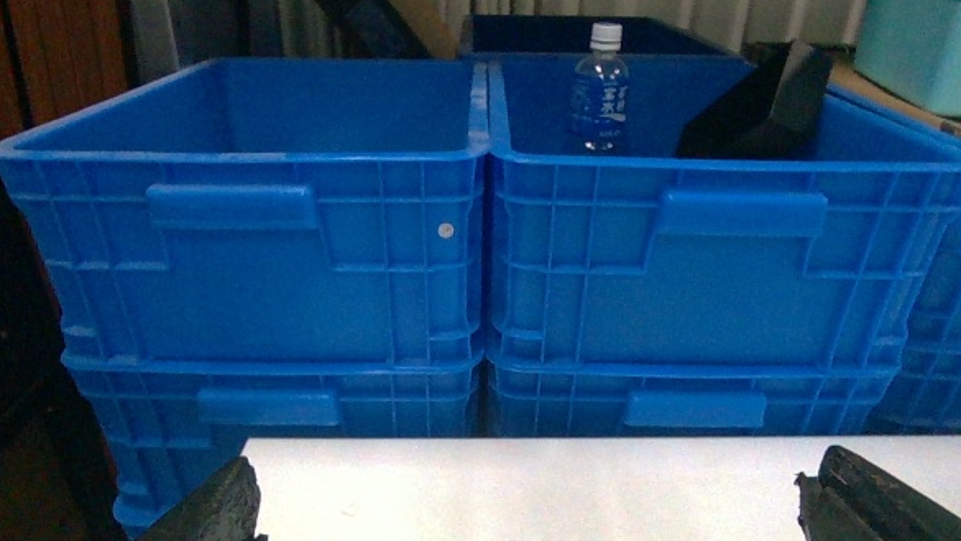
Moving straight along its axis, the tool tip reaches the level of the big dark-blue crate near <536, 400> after 13.1 in.
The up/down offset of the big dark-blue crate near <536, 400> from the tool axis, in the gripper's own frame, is 9.1 in down.
